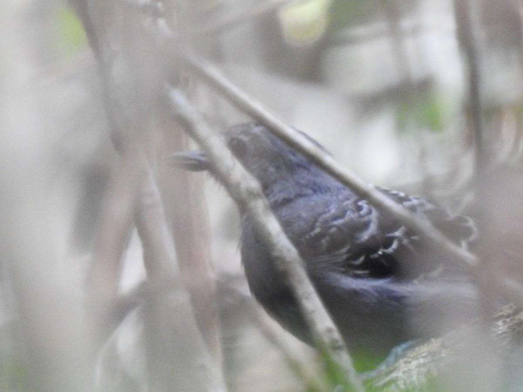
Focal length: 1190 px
* **farther object (the blurred branch at 325,160 | the bird at 347,251):** The bird.
* **range to the point at 10,185:** 30.0cm.
* **range to the point at 347,289:** 44.8cm.
* **Euclidean distance the blurred branch at 325,160 to the bird at 347,251:** 10.2cm.
* **true distance the point at 8,172 to the point at 347,289:** 18.2cm.
* **straight-line distance the point at 300,180 to the point at 10,185:** 21.1cm.
